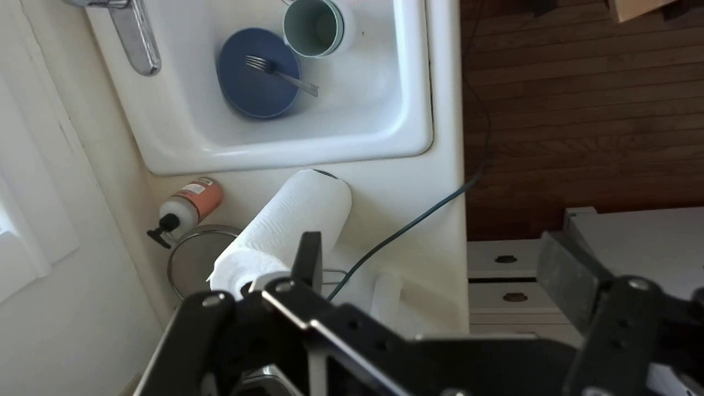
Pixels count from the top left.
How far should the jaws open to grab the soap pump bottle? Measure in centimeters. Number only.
6.5
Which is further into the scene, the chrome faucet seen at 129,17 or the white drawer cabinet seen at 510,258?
white drawer cabinet
